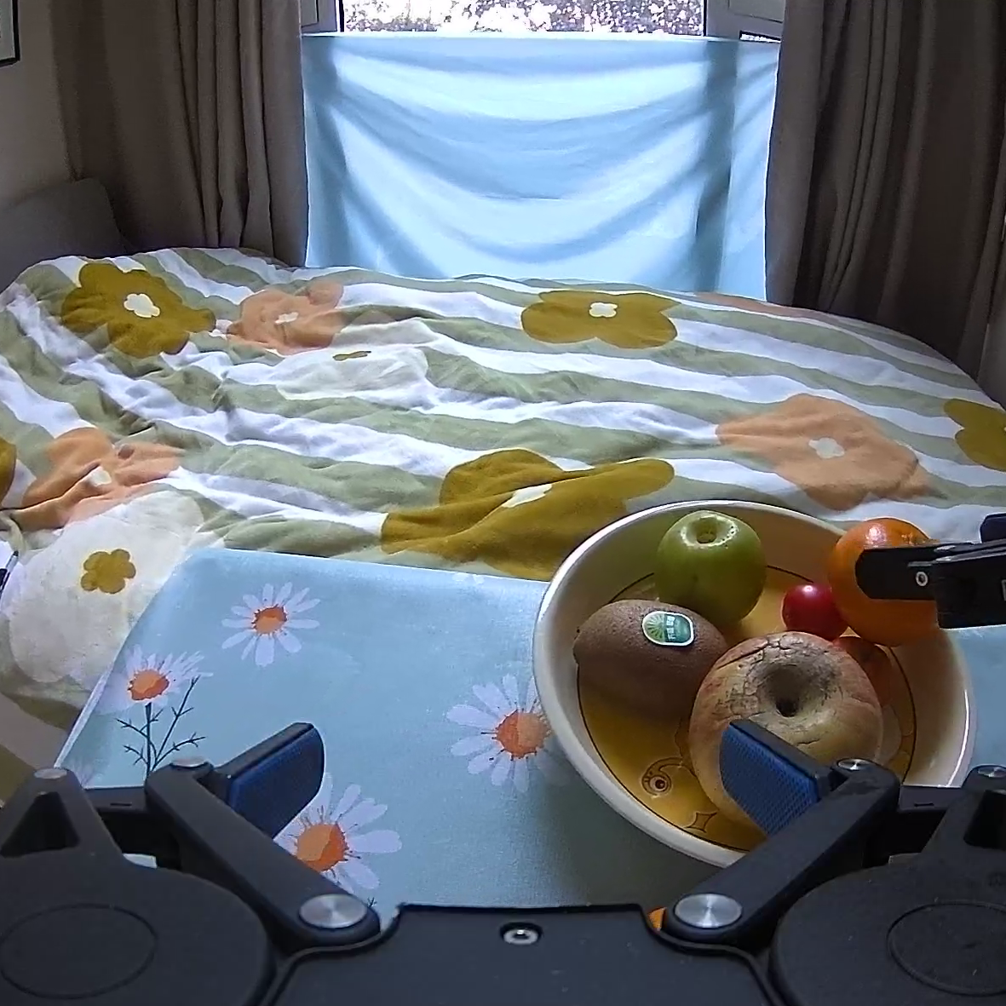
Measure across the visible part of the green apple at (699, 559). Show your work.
Actual span ~ 5.2 cm
Edge pixels: (659, 541), (763, 588)
Span in pixels = sqrt((763 - 659)**2 + (588 - 541)**2) = 114 px
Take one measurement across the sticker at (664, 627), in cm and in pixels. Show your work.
Actual span ~ 2.2 cm
Edge pixels: (641, 627), (693, 629)
Span in pixels = sqrt((693 - 641)**2 + (629 - 627)**2) = 52 px
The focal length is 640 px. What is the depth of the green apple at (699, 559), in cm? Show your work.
Distance = focal length * actual span / span in pixels = 640 * 5.2 / 114 = 29.2 cm
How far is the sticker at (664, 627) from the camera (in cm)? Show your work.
Distance = focal length * actual span / span in pixels = 640 * 2.2 / 52 = 27.1 cm
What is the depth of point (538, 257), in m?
1.378
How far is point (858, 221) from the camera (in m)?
1.069
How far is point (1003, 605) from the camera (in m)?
0.153
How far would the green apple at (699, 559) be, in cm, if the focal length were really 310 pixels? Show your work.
Distance = focal length * actual span / span in pixels = 310 * 5.2 / 114 = 14.1 cm
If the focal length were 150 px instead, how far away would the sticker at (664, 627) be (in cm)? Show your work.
Distance = focal length * actual span / span in pixels = 150 * 2.2 / 52 = 6.3 cm
